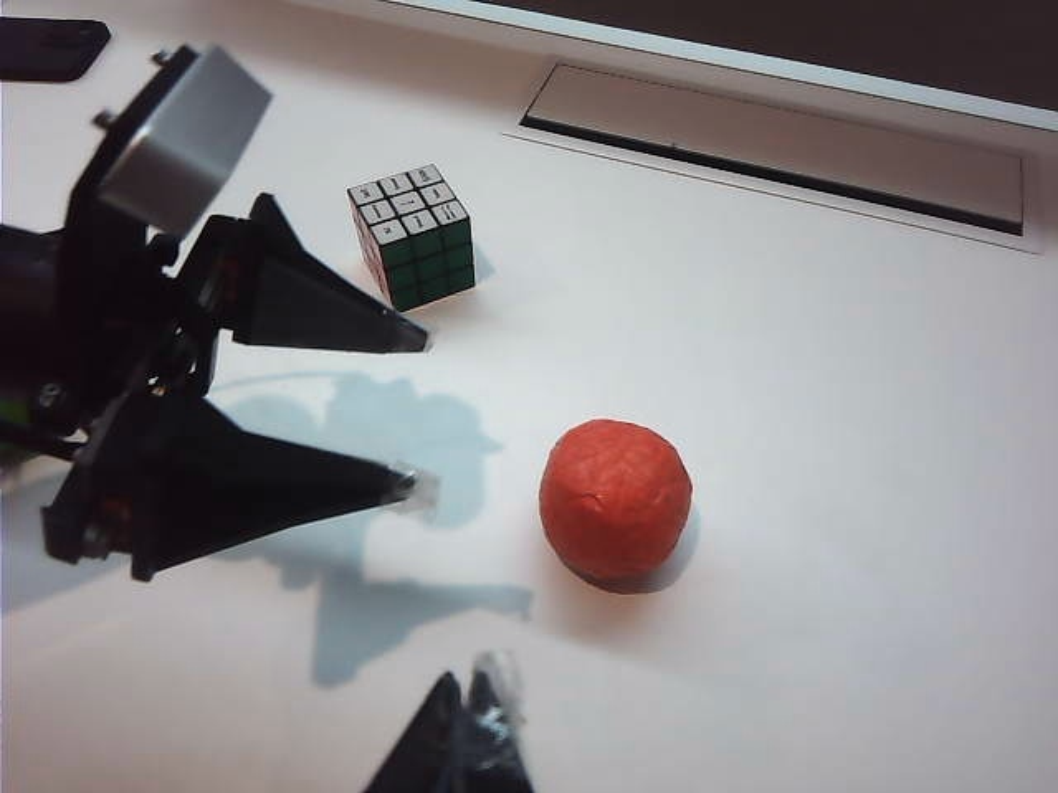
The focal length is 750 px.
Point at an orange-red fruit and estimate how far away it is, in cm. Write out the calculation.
Position in the image: (615, 486)
Edges: (595, 577), (633, 424)
Size in pixels = √((633 - 595)² + (577 - 424)²) = 158 px
Real size ≈ 7.2 cm
Distance = focal length × real size / size in pixels = 750 × 7.2 / 158 = 34.2 cm
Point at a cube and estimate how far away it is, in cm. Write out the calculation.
Position in the image: (414, 223)
Edges: (395, 173), (437, 297)
Size in pixels = √((437 - 395)² + (297 - 173)²) = 131 px
Real size ≈ 7.9 cm
Distance = focal length × real size / size in pixels = 750 × 7.9 / 131 = 45.2 cm
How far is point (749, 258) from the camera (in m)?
0.503
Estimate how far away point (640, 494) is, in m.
0.323
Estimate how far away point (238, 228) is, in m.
0.279
